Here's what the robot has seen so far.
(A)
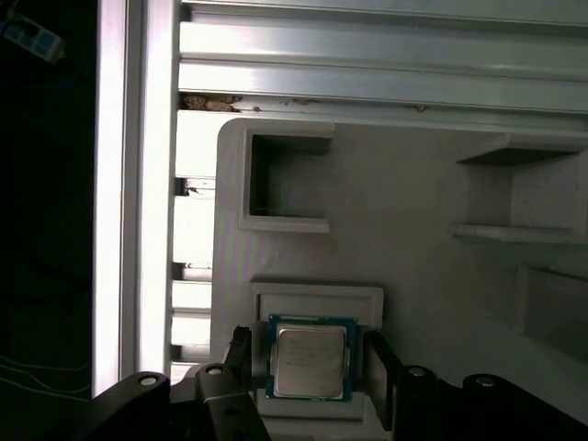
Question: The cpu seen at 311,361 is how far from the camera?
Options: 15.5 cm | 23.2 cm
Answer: 15.5 cm

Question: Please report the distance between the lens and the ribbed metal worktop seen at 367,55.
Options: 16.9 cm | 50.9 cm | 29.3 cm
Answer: 16.9 cm

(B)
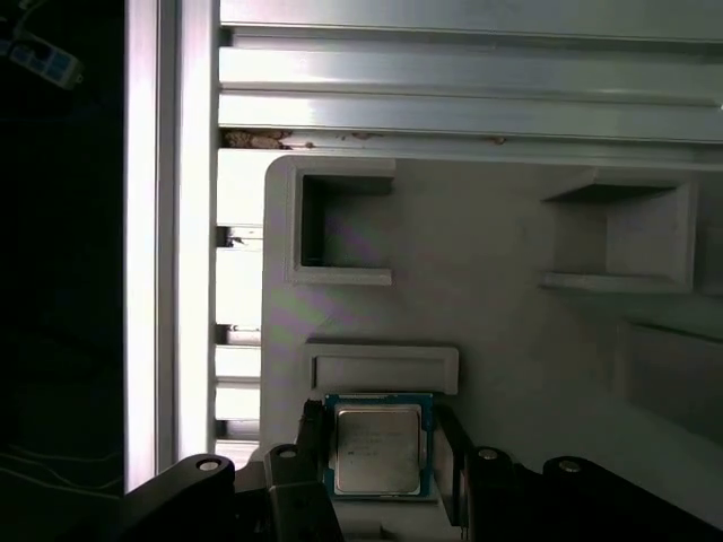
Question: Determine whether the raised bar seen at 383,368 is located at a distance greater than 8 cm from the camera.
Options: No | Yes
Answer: Yes

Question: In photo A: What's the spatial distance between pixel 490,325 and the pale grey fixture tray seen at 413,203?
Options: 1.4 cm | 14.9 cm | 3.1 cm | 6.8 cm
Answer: 6.8 cm

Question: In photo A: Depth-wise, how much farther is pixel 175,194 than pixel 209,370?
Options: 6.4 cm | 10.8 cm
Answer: 6.4 cm

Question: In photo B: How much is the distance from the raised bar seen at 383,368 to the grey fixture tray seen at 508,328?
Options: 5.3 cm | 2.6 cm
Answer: 5.3 cm

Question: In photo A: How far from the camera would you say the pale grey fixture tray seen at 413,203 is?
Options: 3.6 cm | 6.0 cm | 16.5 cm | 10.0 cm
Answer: 16.5 cm

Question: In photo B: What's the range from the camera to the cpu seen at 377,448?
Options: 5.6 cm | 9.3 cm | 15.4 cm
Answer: 15.4 cm

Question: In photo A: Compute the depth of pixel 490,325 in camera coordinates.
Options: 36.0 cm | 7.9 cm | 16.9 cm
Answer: 16.9 cm

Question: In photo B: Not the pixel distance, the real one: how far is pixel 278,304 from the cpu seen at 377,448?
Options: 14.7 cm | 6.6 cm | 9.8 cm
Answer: 6.6 cm

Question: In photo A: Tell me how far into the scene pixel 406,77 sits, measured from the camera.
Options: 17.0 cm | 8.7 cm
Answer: 17.0 cm

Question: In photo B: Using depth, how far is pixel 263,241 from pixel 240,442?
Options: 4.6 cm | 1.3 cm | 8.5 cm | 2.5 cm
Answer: 8.5 cm

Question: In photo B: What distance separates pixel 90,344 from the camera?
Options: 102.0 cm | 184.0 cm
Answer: 102.0 cm

